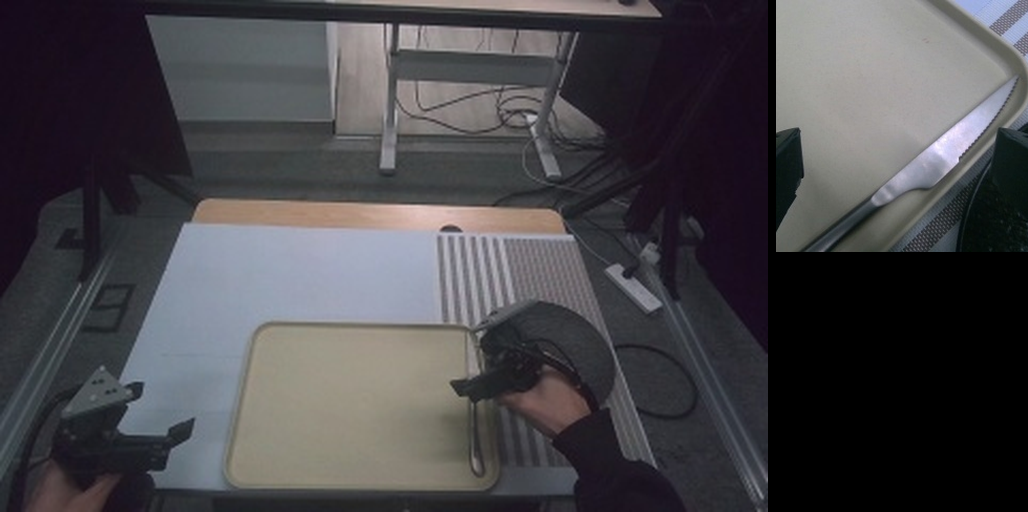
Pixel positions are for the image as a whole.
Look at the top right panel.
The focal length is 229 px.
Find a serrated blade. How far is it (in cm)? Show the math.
Position in the image: (937, 157)
Opposite edges: (941, 135), (960, 157)
Apparent size = √((960 − 941)² + (157 − 135)²) = 29 px
True size ≈ 1.8 cm
Distance = focal length × true size / apparent size = 229 × 1.8 / 29 = 14.2 cm
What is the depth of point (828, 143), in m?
0.163
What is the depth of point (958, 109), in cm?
16.0
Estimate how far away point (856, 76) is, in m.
0.173
